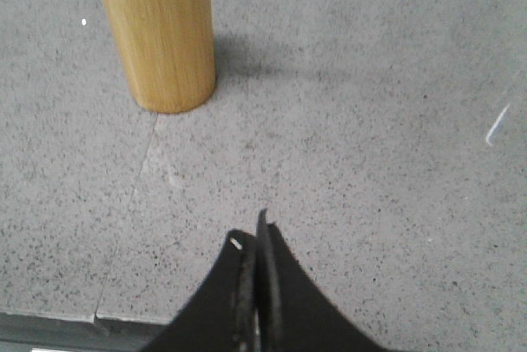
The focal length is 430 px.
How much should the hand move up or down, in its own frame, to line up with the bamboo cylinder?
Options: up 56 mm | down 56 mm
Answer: up 56 mm
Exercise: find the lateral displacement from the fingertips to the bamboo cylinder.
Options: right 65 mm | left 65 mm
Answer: left 65 mm
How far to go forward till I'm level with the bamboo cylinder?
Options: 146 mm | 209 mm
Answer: 209 mm
